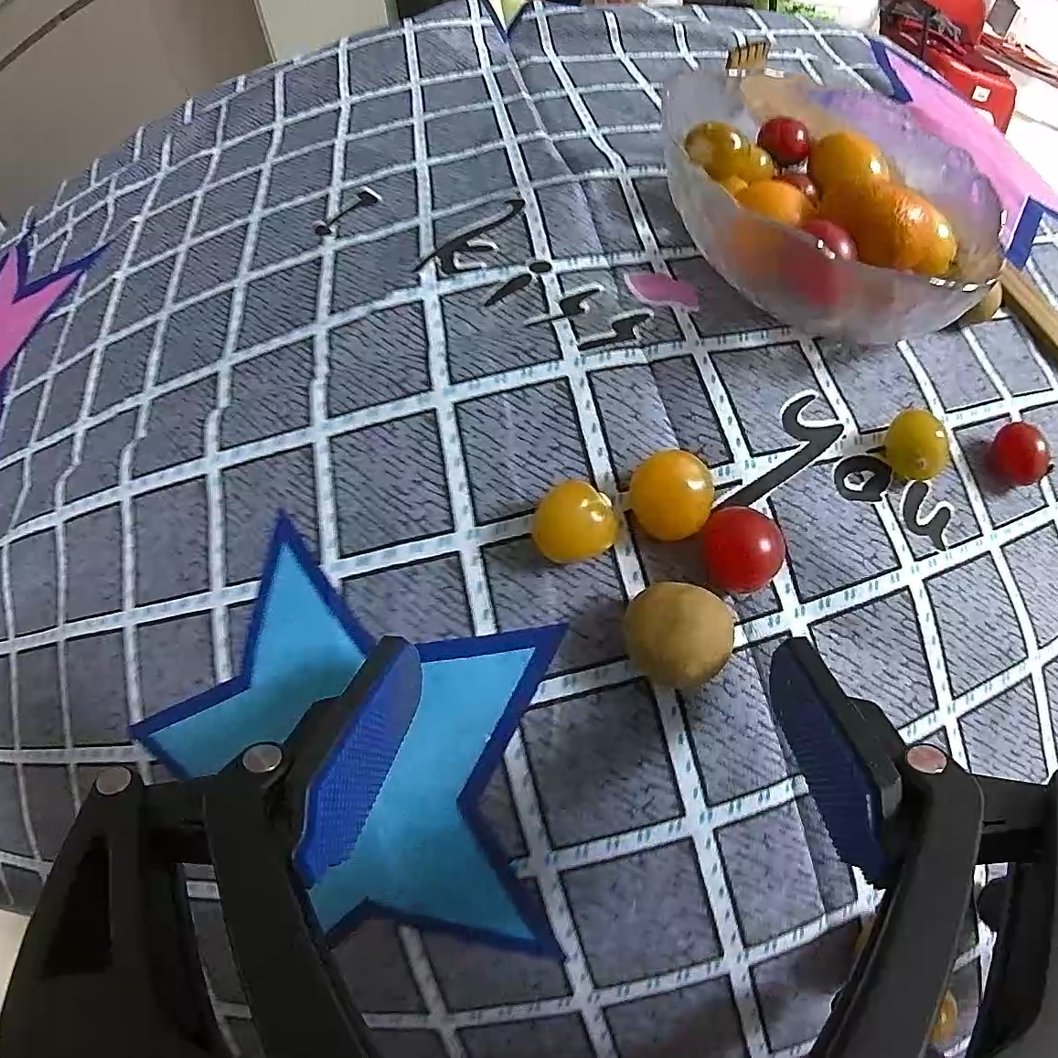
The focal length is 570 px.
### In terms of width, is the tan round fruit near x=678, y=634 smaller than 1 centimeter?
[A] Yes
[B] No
B

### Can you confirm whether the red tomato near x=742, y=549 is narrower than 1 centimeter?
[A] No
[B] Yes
A

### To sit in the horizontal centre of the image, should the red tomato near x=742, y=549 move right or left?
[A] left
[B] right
A

